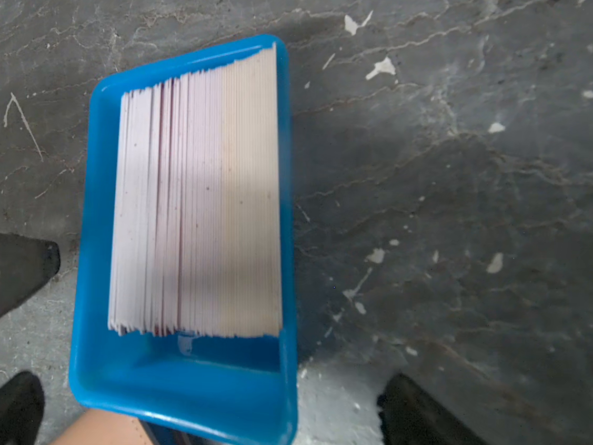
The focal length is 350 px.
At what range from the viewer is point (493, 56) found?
14.9cm

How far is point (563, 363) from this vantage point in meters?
0.138

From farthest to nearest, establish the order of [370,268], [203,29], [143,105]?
1. [203,29]
2. [370,268]
3. [143,105]

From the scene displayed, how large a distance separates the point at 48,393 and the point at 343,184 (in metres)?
0.197

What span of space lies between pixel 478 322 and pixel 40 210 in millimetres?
237

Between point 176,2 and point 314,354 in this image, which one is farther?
point 176,2

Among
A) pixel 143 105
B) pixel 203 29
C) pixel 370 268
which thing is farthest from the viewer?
pixel 203 29

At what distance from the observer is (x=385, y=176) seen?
0.154 meters

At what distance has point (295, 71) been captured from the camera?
0.167 m

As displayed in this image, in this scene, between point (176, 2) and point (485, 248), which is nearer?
point (485, 248)

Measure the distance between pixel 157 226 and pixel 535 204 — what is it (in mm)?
132

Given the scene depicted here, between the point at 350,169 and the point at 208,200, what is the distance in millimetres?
67

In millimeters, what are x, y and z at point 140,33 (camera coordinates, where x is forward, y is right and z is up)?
(192, -94, 108)

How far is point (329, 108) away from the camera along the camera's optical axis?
0.162 metres

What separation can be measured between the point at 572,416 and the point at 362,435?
64 mm

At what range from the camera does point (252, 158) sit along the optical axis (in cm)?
11.5

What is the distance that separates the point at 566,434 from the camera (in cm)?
13.7

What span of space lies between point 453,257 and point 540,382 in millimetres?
42

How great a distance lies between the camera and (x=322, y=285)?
15.7 cm

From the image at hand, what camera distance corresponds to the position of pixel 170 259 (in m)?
0.120

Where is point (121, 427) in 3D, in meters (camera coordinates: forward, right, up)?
(0.149, -0.076, -0.083)

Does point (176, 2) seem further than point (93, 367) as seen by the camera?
Yes

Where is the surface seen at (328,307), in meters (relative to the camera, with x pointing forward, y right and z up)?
(0.156, 0.011, -0.032)
